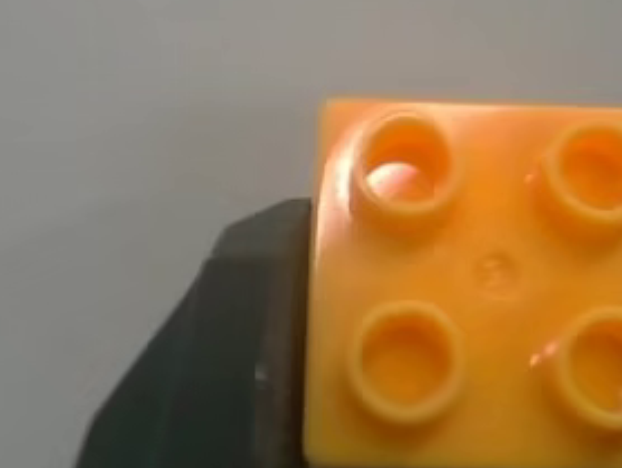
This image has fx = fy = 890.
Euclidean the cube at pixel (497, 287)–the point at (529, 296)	3 millimetres
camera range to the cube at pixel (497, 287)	79 millimetres
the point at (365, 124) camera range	82 millimetres
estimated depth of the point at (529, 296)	78 millimetres
